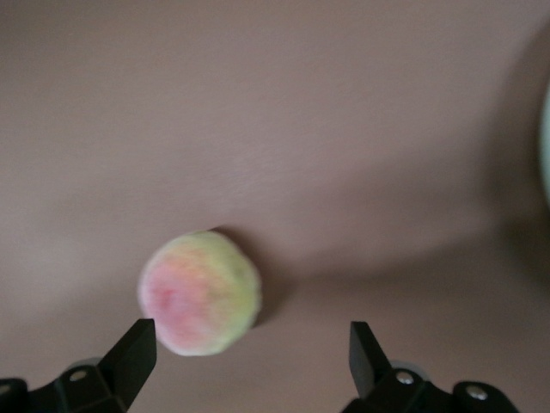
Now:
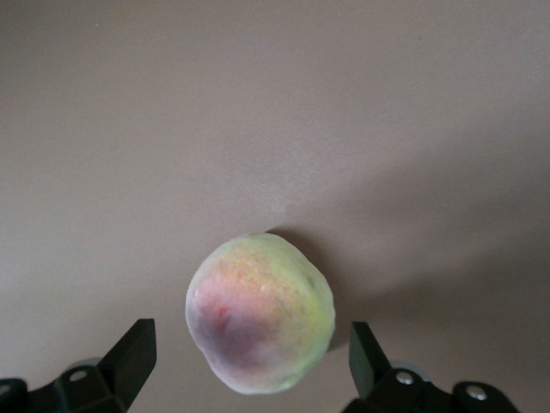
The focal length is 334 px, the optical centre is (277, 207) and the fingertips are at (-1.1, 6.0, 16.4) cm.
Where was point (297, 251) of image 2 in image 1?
[231, 248]
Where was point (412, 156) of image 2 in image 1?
[331, 176]
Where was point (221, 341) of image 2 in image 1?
[166, 315]
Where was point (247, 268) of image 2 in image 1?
[188, 261]
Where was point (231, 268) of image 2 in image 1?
[176, 261]
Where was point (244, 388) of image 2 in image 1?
[183, 351]
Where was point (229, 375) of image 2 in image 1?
[172, 341]
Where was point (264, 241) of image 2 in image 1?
[205, 239]
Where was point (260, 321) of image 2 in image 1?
[196, 302]
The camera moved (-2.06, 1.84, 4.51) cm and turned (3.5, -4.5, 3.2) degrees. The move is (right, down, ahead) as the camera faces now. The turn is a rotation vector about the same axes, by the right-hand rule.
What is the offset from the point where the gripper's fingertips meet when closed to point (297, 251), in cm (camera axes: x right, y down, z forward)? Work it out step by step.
Same point in image 1: (231, 248)
Lens distortion: small
Corrected for the turn = (231, 248) rotated by (-3.5, 4.5, -3.2) degrees = (260, 270)
Shift in x = 260 - 297 = -37 px
Pixels from centre = 260 - 277 = -17 px
Depth = (focal length × move right - pixels from centre × move ahead) / shift = (334 × (-2.06) - (-17) × 4.51) / (-37) = (-688.04 - (-76.67)) / (-37) = -611.37 / (-37) = 16.5 cm
Right of the camera = (x - centre x) × depth / focal length = (297 - 277) × 16.5 / 334 = 1.0 cm
Down from the camera = (y - centre y) × depth / focal length = (251 - 207) × 16.5 / 334 = 2.2 cm
From the fingertips = (right, down, depth) - fingertips = (1.0, 2.2, 16.5) - (-1.1, 6.0, 16.4) = (2.1, -3.8, 0.1) cm
Between the fingers? no
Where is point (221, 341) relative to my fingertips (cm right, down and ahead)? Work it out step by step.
Same point in image 1: (166, 315)
Lens distortion: small
Corrected for the turn = (166, 315) rotated by (-3.5, 4.5, -3.2) degrees = (199, 341)
Shift in x = 199 - 221 = -22 px
Pixels from centre = 199 - 277 = -78 px
Depth = (focal length × move right - pixels from centre × move ahead) / shift = (334 × (-2.06) - (-78) × 4.51) / (-22) = (-688.04 - (-351.78)) / (-22) = -336.26 / (-22) = 15.3 cm
Right of the camera = (x - centre x) × depth / focal length = (221 - 277) × 15.3 / 334 = -2.6 cm
Down from the camera = (y - centre y) × depth / focal length = (341 - 207) × 15.3 / 334 = 6.1 cm
From the fingertips = (right, down, depth) - fingertips = (-2.6, 6.1, 15.3) - (-1.1, 6.0, 16.4) = (-1.5, 0.1, -1.1) cm
Between the fingers? yes
